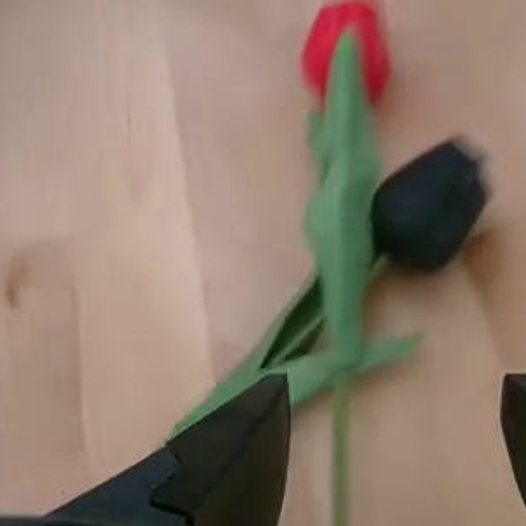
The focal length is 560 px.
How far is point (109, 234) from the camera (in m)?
0.217
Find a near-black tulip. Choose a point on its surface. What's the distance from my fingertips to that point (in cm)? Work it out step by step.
Where the fingertips would meet: at (397, 410), depth ≈ 11.0 cm
Near-black tulip: at (431, 205), depth ≈ 17.7 cm
Forward = object depth − fingertip depth = 17.7 − 11.0 = 6.7 cm
Right of the fingertips ≈ 1.7 cm
Down from the fingertips ≈ -5.3 cm
Distance = √(forward² + right² + down²) = √(6.7² + 1.7² + (-5.3)²) = 8.7 cm
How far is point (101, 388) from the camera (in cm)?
19.2
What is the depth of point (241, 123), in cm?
23.1
